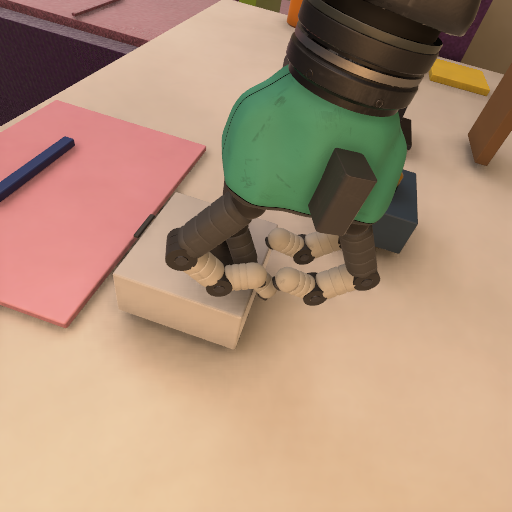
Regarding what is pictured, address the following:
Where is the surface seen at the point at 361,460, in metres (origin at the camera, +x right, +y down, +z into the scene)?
(0.074, 0.144, 0.269)

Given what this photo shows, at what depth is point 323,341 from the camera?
0.332 meters

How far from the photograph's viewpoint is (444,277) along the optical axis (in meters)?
0.414

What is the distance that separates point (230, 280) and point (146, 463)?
0.434 ft

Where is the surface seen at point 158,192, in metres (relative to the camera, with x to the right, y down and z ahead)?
(-0.108, -0.070, 0.420)

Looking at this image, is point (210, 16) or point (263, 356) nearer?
point (263, 356)

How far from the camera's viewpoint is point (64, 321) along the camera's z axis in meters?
0.295

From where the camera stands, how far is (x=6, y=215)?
1.182ft

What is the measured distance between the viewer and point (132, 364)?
0.948 ft

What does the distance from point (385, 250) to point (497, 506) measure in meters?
0.245

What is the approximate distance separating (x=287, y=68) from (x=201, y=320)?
0.595 ft

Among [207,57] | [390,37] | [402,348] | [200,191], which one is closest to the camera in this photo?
[390,37]

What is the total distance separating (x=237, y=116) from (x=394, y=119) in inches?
2.77

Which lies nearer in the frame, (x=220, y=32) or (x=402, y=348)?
(x=402, y=348)

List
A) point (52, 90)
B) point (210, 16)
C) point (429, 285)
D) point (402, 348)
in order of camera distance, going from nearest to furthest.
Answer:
point (402, 348) → point (429, 285) → point (210, 16) → point (52, 90)

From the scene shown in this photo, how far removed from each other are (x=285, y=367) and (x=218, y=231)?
0.522 feet

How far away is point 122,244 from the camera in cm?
35.9

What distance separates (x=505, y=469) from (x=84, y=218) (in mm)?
414

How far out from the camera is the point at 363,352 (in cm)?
33.1

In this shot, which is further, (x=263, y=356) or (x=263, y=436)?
(x=263, y=356)

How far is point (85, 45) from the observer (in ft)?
4.153

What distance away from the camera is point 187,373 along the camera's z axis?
0.291 meters

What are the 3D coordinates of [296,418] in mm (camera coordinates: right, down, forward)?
(30, 120, 281)
